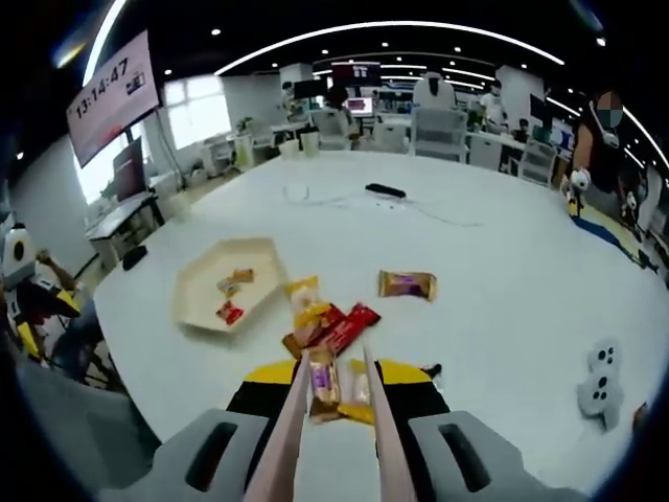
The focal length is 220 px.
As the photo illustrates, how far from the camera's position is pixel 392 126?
2.209 metres

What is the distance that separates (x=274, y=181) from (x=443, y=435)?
2.644ft

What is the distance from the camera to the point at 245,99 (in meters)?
4.178

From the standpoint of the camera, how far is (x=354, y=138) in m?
1.894

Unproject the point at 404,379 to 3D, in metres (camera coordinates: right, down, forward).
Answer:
(0.029, 0.052, 0.083)

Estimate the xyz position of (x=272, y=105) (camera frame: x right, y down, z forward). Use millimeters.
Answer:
(-1808, -4263, 4844)

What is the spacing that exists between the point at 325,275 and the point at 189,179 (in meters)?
4.684

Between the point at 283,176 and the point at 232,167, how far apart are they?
13.148 feet

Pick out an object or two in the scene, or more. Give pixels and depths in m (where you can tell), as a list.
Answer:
- white controller [601, 382]
- cream hexagonal tray [204, 274]: 0.358 m
- black remote [385, 190]: 0.545 m

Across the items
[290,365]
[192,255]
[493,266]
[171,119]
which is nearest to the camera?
[290,365]

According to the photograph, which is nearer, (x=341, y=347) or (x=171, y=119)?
(x=341, y=347)

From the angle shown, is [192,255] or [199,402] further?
[192,255]

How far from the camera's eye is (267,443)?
0.045 meters

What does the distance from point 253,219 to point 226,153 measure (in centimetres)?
427.7

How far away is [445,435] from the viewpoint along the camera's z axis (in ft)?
0.159

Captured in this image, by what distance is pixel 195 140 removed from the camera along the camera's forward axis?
3.608m

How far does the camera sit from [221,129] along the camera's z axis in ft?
13.157

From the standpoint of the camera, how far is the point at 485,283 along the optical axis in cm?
29.2
